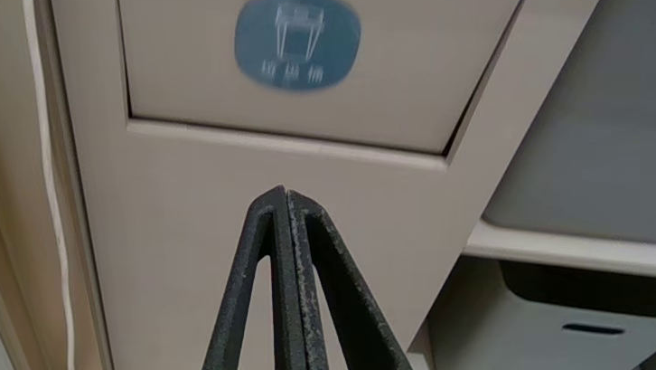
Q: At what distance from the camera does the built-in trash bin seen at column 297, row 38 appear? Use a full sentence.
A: The estimated depth of the built-in trash bin seen at column 297, row 38 from the camera is 496 millimetres.
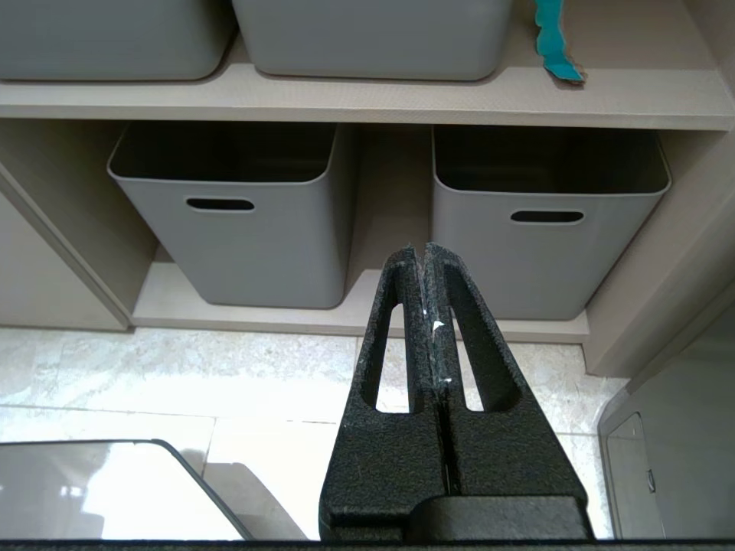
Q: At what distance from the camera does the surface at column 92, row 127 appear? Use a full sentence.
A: The estimated depth of the surface at column 92, row 127 from the camera is 677 millimetres.
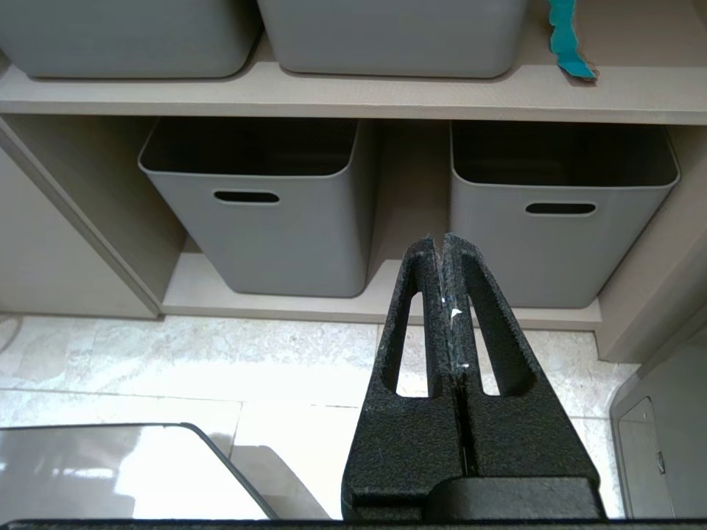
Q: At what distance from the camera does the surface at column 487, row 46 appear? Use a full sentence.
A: The estimated depth of the surface at column 487, row 46 from the camera is 412 millimetres.
